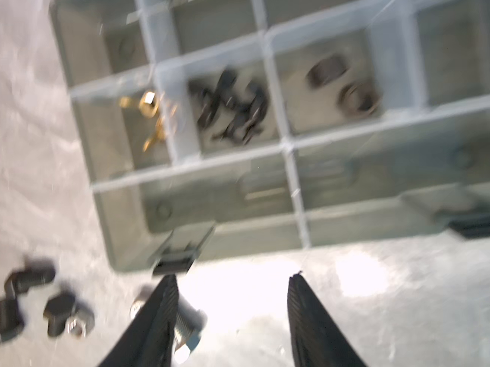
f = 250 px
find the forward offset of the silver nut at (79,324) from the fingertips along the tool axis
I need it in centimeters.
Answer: about 8.8 centimeters
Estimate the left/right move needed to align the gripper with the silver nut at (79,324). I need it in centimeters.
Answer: left 15.6 centimeters
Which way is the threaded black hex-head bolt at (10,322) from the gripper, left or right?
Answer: left
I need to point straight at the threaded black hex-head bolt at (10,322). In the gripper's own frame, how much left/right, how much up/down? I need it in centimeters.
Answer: left 24.1 centimeters / down 19.0 centimeters
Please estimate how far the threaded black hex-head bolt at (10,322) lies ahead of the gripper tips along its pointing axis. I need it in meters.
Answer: about 0.097 meters
